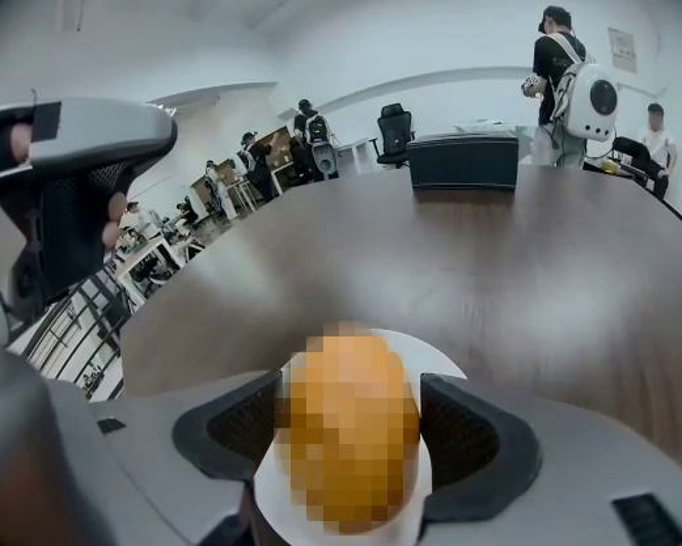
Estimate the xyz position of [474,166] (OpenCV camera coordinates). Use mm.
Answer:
(246, -199, 302)

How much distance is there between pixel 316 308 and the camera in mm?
227

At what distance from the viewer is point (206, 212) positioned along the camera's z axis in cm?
678.0

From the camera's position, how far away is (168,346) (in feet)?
0.89

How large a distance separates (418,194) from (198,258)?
64.9 cm

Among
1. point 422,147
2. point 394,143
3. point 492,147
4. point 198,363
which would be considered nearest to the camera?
point 198,363

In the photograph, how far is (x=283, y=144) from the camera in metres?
3.84

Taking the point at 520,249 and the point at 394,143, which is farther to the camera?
the point at 394,143

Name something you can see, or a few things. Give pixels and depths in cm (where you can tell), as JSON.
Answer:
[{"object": "small white plate", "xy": [445, 360]}, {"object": "black box", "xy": [462, 160], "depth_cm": 30.8}]

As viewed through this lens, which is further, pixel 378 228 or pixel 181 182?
pixel 181 182

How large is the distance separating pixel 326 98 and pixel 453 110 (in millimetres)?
2119

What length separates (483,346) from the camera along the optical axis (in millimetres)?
128

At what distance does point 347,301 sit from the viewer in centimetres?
21.8

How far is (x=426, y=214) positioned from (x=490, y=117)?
3.37 metres

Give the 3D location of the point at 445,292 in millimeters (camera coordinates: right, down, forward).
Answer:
(103, 19, 181)

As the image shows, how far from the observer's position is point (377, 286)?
221mm

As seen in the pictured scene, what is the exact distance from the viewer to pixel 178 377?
0.683 feet

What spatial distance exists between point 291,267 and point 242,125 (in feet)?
17.92
